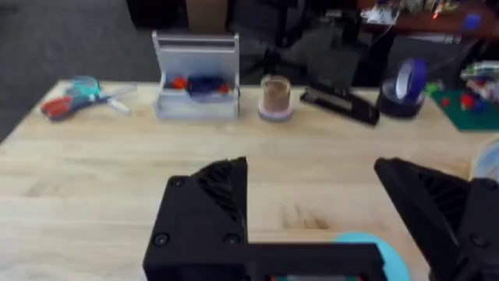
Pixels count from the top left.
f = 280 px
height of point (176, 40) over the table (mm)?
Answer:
Approx. 140 mm.
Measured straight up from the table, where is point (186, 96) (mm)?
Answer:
Approx. 43 mm.
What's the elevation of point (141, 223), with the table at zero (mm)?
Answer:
Approx. 0 mm.
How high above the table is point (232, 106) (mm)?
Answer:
Approx. 20 mm.
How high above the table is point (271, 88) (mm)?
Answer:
Approx. 71 mm.
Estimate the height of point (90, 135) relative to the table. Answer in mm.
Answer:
Approx. 0 mm.
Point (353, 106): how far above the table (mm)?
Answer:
Approx. 31 mm.
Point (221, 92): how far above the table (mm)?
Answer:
Approx. 49 mm.
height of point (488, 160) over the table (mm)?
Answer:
Approx. 65 mm.
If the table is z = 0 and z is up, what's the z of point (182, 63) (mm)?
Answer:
Approx. 86 mm.
